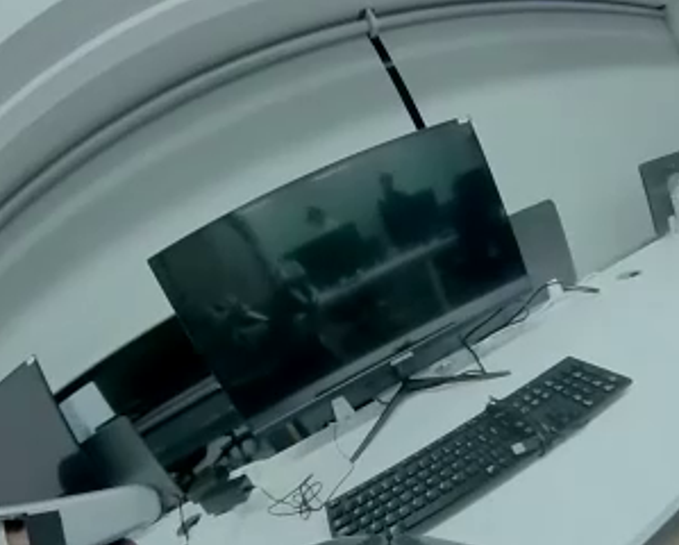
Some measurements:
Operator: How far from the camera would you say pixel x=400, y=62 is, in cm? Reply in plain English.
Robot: In this image, the depth of pixel x=400, y=62 is roughly 112.7 cm.
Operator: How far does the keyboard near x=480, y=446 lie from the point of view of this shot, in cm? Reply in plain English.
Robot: The keyboard near x=480, y=446 is at a depth of 38.0 cm.
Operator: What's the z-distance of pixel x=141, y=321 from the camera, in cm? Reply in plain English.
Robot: In this image, the depth of pixel x=141, y=321 is roughly 95.8 cm.
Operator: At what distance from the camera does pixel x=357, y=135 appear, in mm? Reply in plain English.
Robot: The estimated depth of pixel x=357, y=135 from the camera is 1080 mm.
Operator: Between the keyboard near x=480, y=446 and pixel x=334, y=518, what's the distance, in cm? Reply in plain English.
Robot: The distance separating the keyboard near x=480, y=446 and pixel x=334, y=518 is roughly 21.8 cm.
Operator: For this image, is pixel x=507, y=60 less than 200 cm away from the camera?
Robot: Yep.
